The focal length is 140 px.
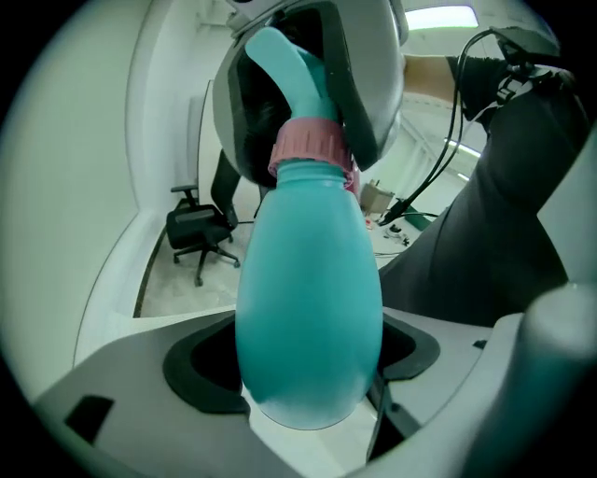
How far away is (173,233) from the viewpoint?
0.819 meters

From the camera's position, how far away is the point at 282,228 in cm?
6.1

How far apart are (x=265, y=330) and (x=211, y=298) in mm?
1366

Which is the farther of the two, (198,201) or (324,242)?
(198,201)

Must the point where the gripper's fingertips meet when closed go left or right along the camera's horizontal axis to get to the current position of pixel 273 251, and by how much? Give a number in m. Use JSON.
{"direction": "left", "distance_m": 0.021}

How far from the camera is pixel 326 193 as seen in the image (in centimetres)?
6.3

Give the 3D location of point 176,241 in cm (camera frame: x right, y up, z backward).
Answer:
(-89.9, -1.3, -80.4)

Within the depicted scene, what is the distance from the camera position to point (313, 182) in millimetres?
64

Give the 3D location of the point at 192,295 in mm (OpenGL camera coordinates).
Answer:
(-974, -493, -1006)

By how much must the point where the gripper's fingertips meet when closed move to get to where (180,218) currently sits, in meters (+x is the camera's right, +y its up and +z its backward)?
(-0.763, 0.180, -0.592)

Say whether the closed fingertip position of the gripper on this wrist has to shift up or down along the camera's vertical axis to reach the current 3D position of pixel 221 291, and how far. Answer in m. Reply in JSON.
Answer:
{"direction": "down", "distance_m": 0.421}

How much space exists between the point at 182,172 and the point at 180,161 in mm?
173

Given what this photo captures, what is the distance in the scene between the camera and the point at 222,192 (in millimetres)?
1035

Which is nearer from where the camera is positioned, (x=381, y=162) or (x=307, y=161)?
(x=307, y=161)

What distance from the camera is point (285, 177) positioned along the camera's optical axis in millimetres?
67

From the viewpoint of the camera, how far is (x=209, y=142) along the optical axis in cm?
129.9

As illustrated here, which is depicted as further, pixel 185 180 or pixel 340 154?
pixel 185 180

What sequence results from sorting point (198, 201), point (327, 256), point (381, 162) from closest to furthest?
point (327, 256), point (198, 201), point (381, 162)

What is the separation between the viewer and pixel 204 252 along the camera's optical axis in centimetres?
120.2

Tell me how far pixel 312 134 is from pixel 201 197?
2.064 meters

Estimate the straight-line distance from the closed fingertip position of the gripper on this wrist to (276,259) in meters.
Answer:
0.071

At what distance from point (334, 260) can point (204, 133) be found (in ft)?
6.798

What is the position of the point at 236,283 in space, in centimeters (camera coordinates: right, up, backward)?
(-63.8, -41.8, -123.7)

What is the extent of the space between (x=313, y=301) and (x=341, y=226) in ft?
0.109

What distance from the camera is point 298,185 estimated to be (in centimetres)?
6.4

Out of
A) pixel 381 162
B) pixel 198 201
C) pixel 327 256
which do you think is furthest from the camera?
pixel 381 162

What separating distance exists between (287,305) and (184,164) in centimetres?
260.5
